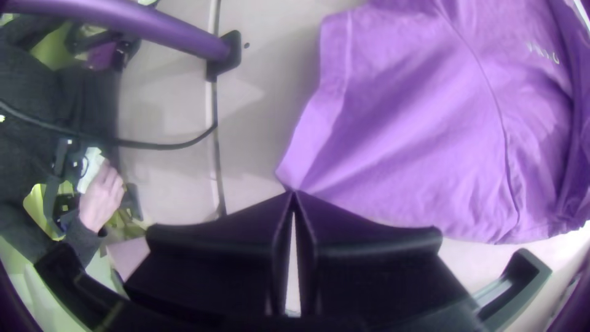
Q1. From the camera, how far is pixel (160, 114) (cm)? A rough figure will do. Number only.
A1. 28

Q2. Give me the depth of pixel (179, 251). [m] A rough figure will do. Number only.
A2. 0.04

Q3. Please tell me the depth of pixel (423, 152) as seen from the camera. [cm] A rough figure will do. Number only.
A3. 13

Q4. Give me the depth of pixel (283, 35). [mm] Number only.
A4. 182

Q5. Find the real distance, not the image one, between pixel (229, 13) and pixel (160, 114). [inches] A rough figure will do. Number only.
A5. 7

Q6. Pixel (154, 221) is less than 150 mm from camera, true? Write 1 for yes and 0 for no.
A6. 0

